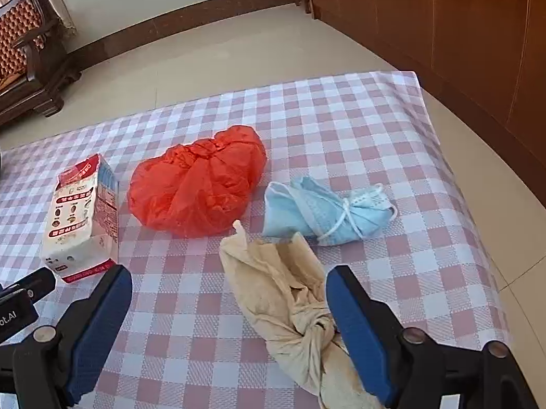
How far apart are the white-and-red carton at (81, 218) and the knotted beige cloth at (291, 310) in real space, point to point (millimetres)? 162 millimetres
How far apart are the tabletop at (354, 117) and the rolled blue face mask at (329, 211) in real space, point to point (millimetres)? 140 millimetres
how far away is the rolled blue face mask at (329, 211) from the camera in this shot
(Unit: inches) 6.6 inches
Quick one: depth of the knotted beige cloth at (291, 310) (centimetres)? 13.9 centimetres
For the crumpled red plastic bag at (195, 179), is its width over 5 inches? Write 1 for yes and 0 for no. 0
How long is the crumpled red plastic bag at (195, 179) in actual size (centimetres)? 9.3 centimetres
